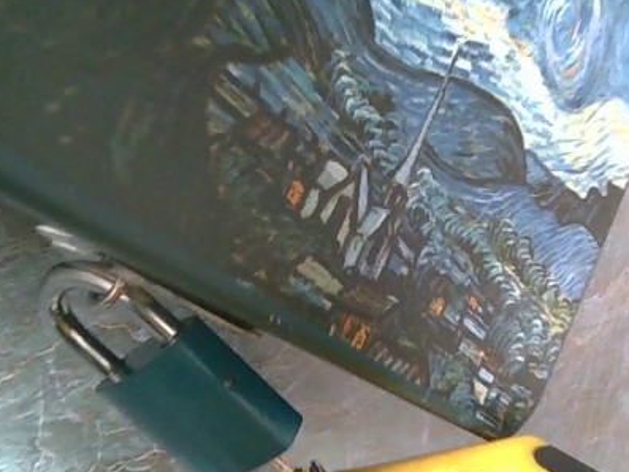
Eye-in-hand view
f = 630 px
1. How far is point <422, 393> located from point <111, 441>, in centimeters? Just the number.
8.3
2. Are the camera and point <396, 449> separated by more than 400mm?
No.
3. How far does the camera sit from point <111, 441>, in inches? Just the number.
5.7
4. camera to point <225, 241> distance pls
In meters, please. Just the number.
0.067
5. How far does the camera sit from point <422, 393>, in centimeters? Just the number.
9.7
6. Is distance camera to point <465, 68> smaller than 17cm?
Yes.
